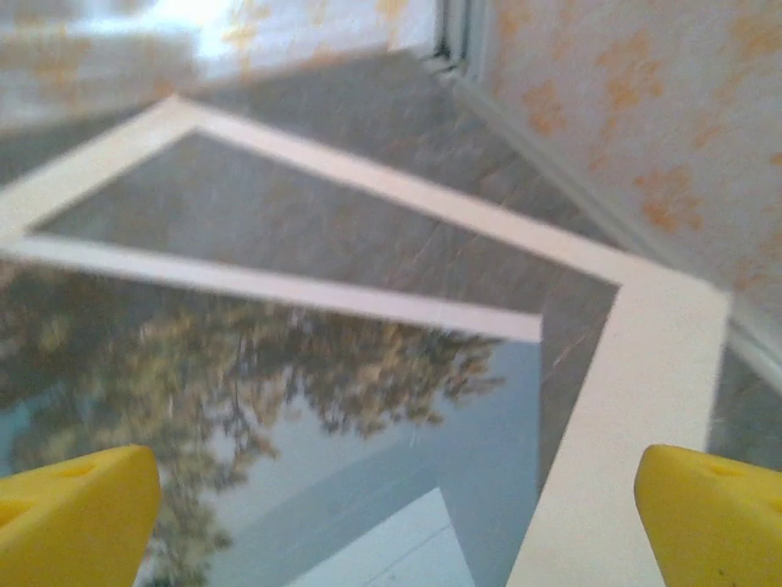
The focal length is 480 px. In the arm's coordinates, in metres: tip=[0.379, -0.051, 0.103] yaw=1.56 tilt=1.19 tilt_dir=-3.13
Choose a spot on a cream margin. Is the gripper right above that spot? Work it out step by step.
Cream margin: pixel (648, 391)
Spot straight below the gripper: (408, 572)
Error right in the picture ≈ 0.103 m
Error up in the picture ≈ 0.067 m
Picture right, in the arm's axes = (cos(yaw), sin(yaw)) = (cos(1.56), sin(1.56)) = (0.011, 1.000)
Picture up, in the arm's axes = (-sin(yaw), cos(yaw)) = (-1.000, 0.011)
Move = error right × picture right + error up × picture up = 0.103 × (0.011, 1.000) + 0.067 × (-1.000, 0.011) = (-0.066, 0.104) m
New position = tip + move = (0.379, -0.051) + (-0.066, 0.104) = (0.313, 0.053) m
Distance to move = √((-0.066)² + 0.104²) = 0.123 m
Lined up (within 0.02 m)? 0.123 ≥ 0.02, so no
